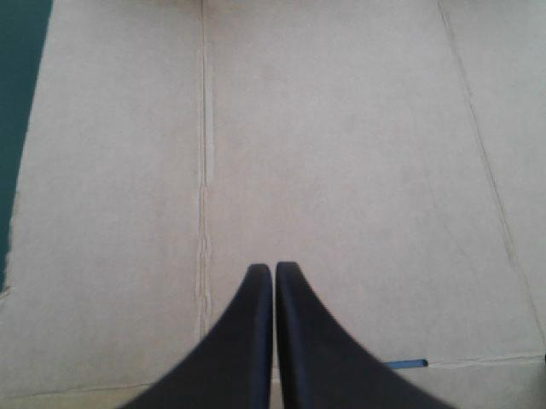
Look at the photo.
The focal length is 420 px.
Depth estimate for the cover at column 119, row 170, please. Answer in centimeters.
I'd estimate 27.3cm.
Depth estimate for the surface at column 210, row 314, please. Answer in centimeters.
I'd estimate 23.9cm.
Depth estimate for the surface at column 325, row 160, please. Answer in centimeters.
I'd estimate 27.5cm.
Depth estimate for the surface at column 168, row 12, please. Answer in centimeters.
I'd estimate 32.3cm.
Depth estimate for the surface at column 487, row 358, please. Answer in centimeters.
I'd estimate 23.0cm.
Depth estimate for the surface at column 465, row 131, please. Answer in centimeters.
I'd estimate 28.2cm.
